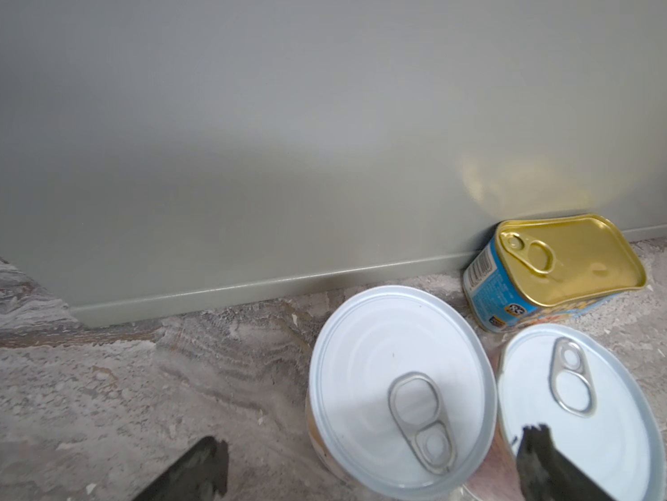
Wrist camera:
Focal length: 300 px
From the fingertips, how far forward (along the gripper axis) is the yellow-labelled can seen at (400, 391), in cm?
2.5 centimeters
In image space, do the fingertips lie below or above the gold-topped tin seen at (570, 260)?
Below
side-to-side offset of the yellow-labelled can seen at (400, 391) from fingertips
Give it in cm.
1.4 centimeters right
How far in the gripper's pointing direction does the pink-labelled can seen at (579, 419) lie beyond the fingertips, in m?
0.026 meters
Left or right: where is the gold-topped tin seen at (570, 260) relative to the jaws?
Right
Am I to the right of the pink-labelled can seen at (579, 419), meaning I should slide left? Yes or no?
No
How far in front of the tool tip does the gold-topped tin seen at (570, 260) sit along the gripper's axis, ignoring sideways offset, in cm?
10.8 centimeters
